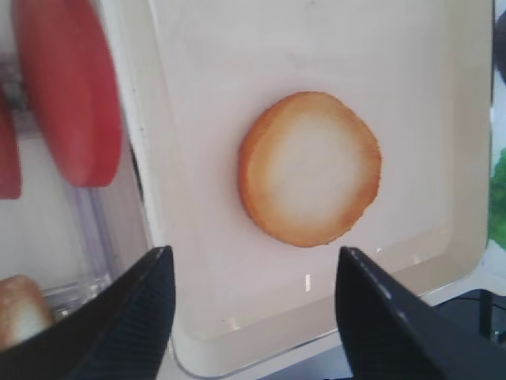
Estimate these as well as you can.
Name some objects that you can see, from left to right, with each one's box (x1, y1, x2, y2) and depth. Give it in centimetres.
1. red plastic object: [0, 90, 21, 200], 14.0 cm
2. clear plastic container: [0, 53, 148, 319], 20.1 cm
3. red plastic object: [13, 0, 121, 186], 11.9 cm
4. orange round object: [239, 92, 382, 247], 23.6 cm

